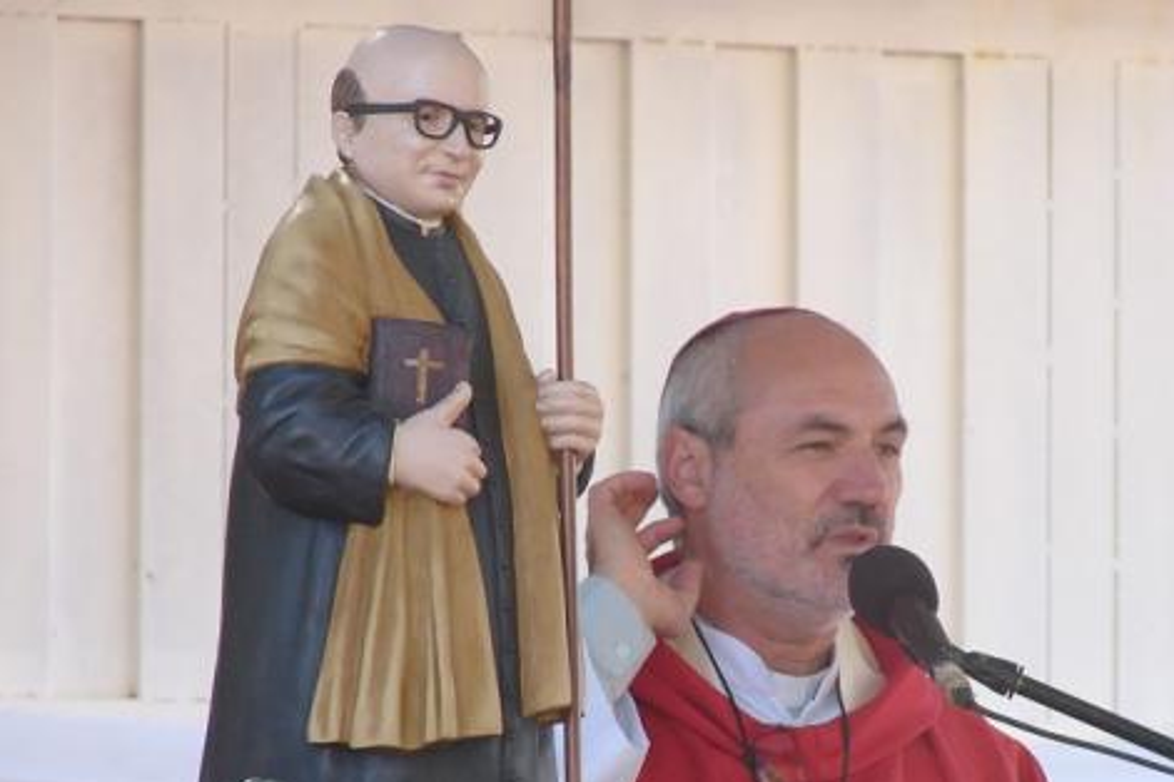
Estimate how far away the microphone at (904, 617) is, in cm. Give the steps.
Edge pixels: (907, 549), (960, 706)
Real span across the view ≈ 18.5 cm
Span in the image = √((960 - 907)² + (706 - 549)²) = 166 px
Focal length ≈ 5970 px
Depth = focal length · real span / span in the image = 5970 · 18.5 / 166 = 665.3 cm
